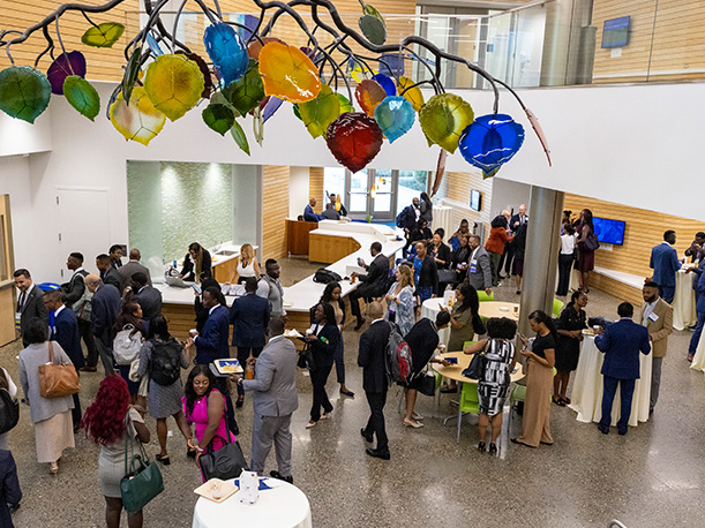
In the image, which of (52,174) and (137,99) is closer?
(137,99)

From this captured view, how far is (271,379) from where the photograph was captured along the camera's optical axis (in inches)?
228

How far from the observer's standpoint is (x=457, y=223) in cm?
2022

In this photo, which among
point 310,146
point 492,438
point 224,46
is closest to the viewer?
point 224,46

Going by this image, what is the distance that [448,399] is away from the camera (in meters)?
8.87

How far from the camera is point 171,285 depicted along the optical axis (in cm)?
1072

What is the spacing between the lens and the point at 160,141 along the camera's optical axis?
1085cm

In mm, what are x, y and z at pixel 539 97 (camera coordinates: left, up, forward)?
(-2240, 1999, 8556)

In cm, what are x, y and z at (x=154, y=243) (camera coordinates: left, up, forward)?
(348, 35, 1200)

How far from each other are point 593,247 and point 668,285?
2588mm

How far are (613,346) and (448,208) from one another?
44.4ft

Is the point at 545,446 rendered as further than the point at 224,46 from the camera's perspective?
Yes

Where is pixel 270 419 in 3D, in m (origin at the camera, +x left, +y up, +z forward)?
(0.71, -1.35, 5.93)

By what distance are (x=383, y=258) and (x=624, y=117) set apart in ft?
16.8

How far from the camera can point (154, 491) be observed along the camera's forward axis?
490 cm

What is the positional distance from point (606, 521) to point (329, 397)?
368 cm

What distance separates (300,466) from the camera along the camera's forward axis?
679cm

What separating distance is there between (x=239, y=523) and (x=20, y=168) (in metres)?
8.30

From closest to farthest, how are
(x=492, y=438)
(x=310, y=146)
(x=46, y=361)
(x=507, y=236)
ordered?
(x=46, y=361) → (x=492, y=438) → (x=310, y=146) → (x=507, y=236)

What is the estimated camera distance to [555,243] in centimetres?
1033

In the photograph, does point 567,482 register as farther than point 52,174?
No

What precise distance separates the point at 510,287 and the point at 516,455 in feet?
29.7

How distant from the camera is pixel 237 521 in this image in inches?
162
